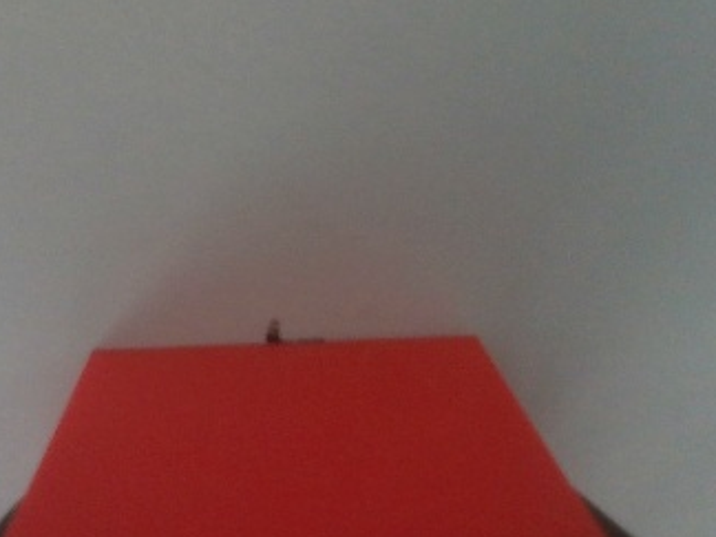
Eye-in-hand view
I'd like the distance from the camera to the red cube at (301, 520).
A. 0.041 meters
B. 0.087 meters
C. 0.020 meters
B.
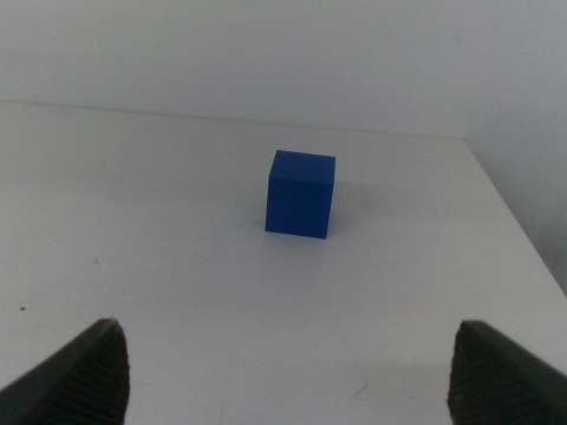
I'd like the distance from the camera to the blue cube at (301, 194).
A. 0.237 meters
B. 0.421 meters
B.
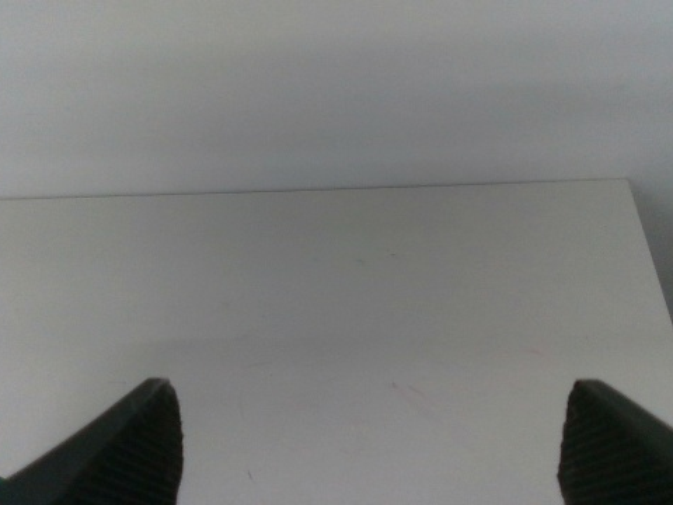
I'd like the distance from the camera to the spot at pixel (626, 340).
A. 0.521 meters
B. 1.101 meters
A.
